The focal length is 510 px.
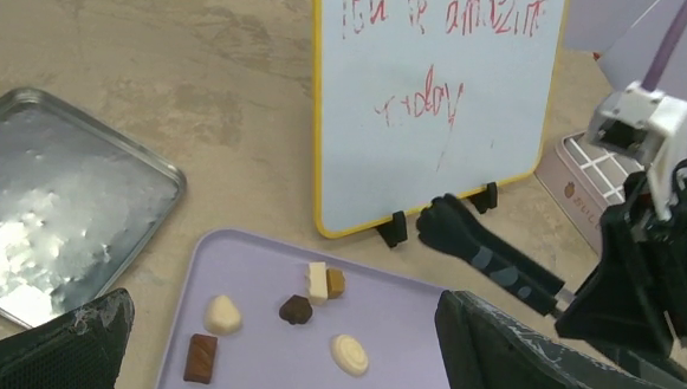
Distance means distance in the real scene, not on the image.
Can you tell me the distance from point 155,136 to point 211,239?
0.127 metres

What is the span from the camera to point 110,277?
0.399 metres

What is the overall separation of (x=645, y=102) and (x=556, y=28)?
13.51 inches

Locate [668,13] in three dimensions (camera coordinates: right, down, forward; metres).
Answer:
(0.577, -0.321, 0.933)

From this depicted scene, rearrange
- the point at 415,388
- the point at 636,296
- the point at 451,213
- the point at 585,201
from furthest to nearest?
the point at 585,201
the point at 415,388
the point at 451,213
the point at 636,296

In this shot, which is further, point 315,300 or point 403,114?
point 403,114

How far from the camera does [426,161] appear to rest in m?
0.531

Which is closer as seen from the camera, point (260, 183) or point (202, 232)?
point (202, 232)

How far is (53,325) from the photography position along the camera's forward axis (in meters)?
0.106

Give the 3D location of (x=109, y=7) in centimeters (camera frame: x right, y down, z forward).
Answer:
(-26.7, -21.2, 57.2)

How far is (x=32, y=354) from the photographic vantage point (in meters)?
0.091

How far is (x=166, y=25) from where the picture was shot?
59.1 centimetres

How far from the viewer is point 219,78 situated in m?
0.576

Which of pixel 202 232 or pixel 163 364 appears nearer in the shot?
pixel 163 364

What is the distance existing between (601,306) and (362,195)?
0.227 metres

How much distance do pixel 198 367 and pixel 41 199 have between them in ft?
0.638

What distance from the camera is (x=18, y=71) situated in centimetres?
47.8

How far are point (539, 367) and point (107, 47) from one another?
56.2 centimetres

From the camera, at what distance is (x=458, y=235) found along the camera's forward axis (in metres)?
0.405

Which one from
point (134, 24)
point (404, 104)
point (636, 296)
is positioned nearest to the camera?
point (636, 296)

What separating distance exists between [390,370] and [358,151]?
200 millimetres

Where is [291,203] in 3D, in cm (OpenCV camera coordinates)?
(-5.3, 1.0, 51.6)

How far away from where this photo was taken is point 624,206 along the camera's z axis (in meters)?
0.306
